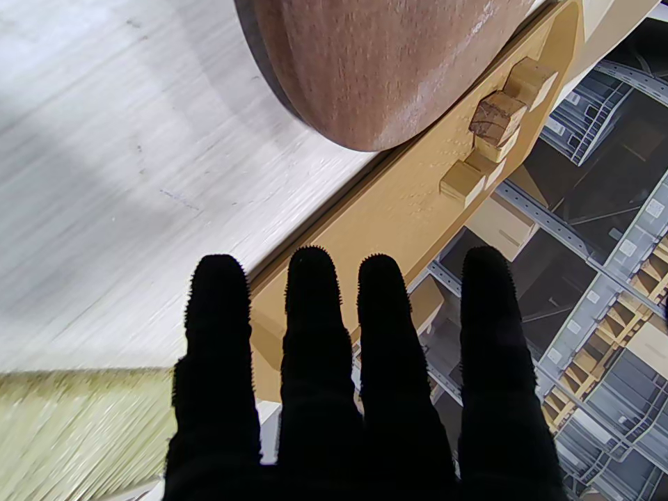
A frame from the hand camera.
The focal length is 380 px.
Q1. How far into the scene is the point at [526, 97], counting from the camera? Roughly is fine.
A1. The depth is 297 millimetres.

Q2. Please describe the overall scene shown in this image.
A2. Black gripper fingers extend over a pale, streaked surface, with a brown wooden object at the top and pale yellowish bristles at the lower left. A tan ledge holding several small wooden blocks runs along the edge of the surface. Beyond it, metal racks with boxes and bins are visible in what appears to be a storage area.

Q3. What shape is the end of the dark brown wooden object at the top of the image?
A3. The end of the dark brown wooden object is rounded.

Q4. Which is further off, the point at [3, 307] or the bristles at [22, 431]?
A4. The farther one is the bristles at [22, 431].

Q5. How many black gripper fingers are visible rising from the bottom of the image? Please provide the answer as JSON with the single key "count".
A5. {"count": 4}

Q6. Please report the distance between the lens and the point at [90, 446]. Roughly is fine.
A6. I'd estimate 179 millimetres.

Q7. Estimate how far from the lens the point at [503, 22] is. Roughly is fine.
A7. Its depth is about 206 millimetres.

